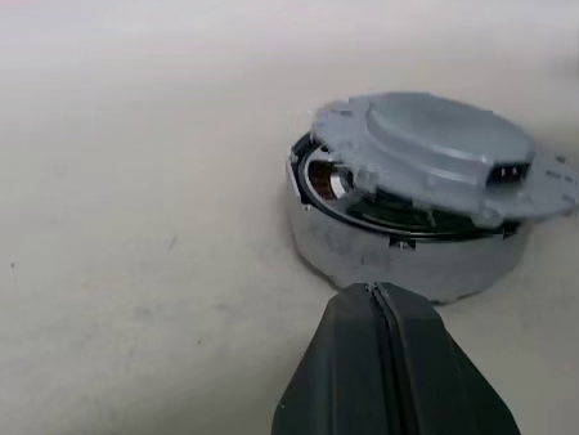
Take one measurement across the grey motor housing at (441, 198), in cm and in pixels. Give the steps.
Real size: about 8.5 cm
Endpoints: (288, 174), (553, 217)
Size in the image = sqrt((553 - 288)^2 + (217 - 174)^2) = 268 px
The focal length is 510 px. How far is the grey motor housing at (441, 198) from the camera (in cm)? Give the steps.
Depth = focal length * real size / size in the image = 510 * 8.5 / 268 = 16.2 cm
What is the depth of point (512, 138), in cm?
16.0
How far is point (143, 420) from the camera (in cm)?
13.2
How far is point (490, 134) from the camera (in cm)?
16.1
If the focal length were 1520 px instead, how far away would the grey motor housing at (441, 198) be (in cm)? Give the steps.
Depth = focal length * real size / size in the image = 1520 * 8.5 / 268 = 48.2 cm
